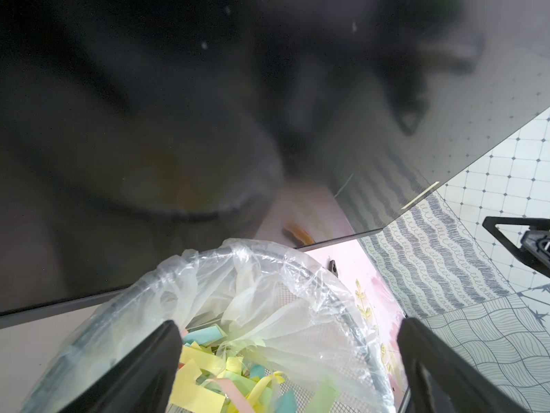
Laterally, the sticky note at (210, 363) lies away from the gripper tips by 9 centimeters left.
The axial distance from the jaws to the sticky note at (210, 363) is 9 centimeters.
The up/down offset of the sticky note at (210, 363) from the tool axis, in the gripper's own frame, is 18 centimeters down.
